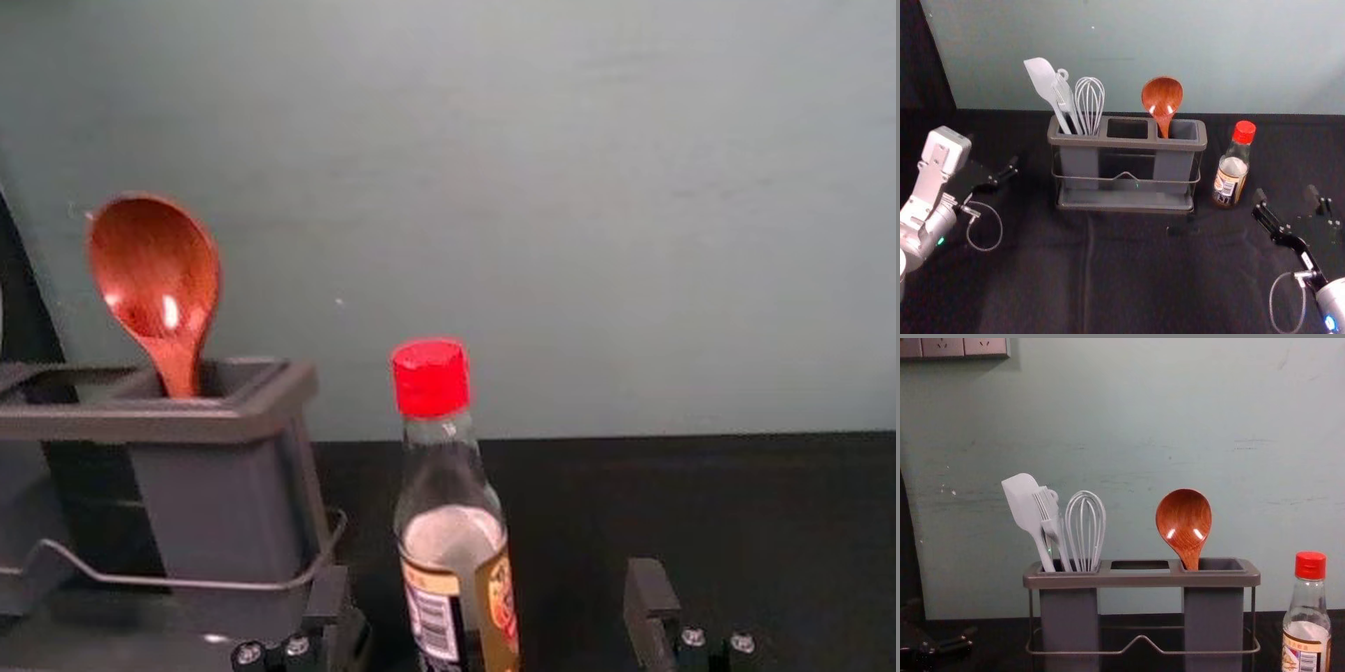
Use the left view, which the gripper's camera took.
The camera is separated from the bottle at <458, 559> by 275 mm.
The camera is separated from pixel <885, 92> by 692 mm.
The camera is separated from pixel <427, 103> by 770 mm.
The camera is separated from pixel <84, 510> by 529 mm.
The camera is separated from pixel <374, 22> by 748 mm.
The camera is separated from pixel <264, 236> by 856 mm.
